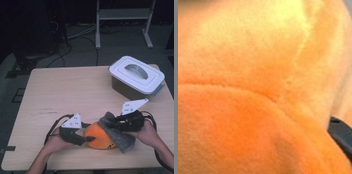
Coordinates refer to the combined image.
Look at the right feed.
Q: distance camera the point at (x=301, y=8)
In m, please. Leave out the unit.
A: 0.088
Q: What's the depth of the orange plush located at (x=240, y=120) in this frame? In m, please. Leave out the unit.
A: 0.075
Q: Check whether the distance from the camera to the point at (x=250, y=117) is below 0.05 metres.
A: No.
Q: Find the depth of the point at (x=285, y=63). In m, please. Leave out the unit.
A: 0.081
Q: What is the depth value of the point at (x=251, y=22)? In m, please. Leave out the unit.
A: 0.084
